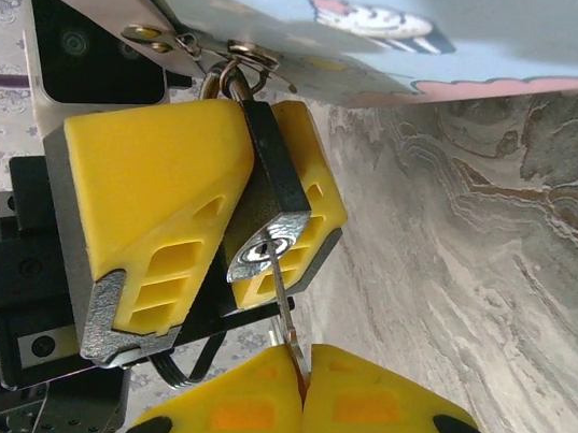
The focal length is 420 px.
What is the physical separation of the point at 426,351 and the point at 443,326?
0.019m

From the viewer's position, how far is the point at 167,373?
0.178m

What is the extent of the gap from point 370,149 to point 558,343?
0.142 meters

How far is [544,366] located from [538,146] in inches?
2.24

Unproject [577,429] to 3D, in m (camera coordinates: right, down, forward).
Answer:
(0.068, 0.050, 0.097)

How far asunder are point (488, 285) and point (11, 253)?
14.3 centimetres

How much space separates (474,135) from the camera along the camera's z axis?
0.435 ft

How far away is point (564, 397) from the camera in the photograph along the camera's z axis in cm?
10.0

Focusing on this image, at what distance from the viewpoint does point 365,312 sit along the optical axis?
0.241 m

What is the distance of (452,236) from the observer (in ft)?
0.484

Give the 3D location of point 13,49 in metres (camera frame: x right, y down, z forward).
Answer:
(-0.373, -0.226, 0.569)

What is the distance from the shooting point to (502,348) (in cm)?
12.3

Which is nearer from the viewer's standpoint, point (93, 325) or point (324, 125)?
point (93, 325)

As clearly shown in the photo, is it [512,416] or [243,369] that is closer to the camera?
[243,369]

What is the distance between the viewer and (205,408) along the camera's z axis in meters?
0.069

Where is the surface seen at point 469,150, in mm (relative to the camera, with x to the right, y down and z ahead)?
(59, -21, 136)

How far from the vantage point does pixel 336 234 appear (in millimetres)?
112

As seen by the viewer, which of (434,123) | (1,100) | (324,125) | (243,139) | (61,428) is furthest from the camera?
(1,100)

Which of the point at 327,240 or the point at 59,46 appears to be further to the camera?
the point at 59,46

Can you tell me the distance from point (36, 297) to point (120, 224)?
6.5cm

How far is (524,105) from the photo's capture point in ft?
0.361

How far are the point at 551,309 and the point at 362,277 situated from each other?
144 millimetres

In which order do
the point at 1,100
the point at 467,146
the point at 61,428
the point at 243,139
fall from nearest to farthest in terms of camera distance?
the point at 243,139 < the point at 467,146 < the point at 61,428 < the point at 1,100
